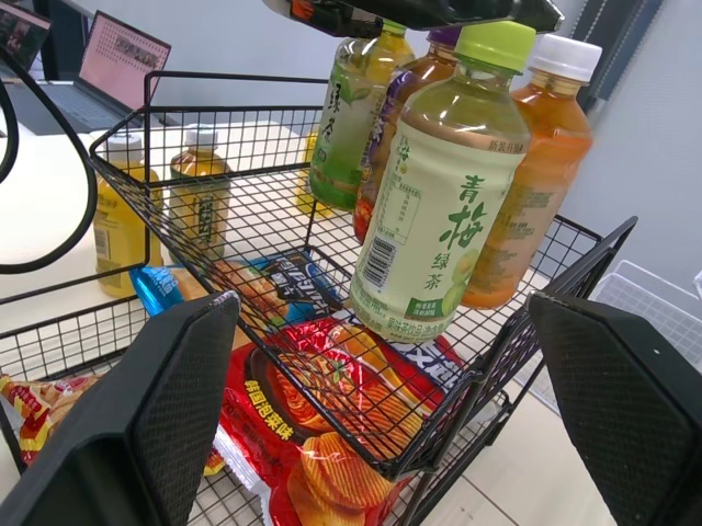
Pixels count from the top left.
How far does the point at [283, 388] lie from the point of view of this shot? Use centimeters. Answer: 27.4 cm.
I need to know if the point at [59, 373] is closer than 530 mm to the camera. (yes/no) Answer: Yes.
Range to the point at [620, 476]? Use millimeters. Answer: 71 mm.
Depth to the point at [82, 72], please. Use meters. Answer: 1.167 m.
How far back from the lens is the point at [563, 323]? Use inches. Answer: 3.5 in.
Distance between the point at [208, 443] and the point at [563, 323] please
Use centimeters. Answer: 7.5 cm.
